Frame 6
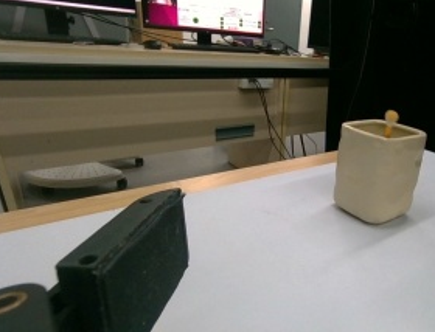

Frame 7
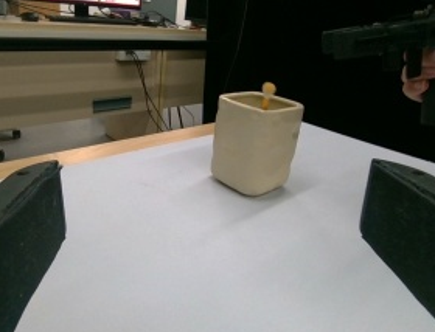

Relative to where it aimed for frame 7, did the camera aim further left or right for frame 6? Left.
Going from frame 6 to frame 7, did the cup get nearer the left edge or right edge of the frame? Left edge.
